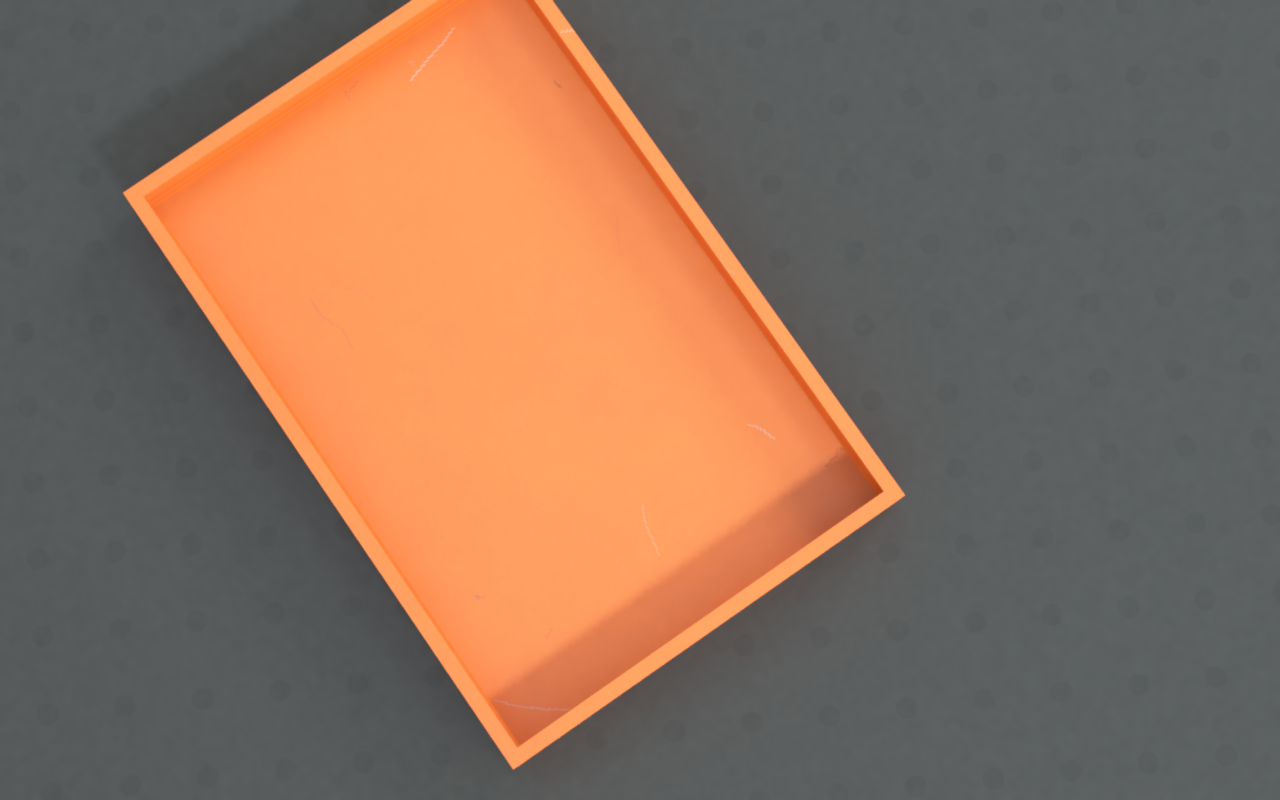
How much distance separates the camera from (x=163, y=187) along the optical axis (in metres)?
0.33

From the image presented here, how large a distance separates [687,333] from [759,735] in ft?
0.20

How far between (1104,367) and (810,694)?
67mm

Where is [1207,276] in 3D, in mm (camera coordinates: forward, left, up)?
(332, -87, 19)

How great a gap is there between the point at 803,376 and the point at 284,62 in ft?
0.31

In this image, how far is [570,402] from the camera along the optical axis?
0.33 m

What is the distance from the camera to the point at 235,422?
32.9cm

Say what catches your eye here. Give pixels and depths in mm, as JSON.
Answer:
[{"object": "tray", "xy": [513, 355], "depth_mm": 327}]

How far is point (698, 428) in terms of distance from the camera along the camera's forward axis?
326 millimetres

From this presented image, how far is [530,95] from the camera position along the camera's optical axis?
1.091 feet

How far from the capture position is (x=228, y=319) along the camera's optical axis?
32.3cm

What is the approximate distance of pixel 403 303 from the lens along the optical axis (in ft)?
1.08

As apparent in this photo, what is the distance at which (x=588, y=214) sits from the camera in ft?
1.08

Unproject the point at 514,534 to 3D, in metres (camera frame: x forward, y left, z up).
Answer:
(0.324, 0.019, -0.020)

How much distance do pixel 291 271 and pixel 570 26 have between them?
5.6 centimetres
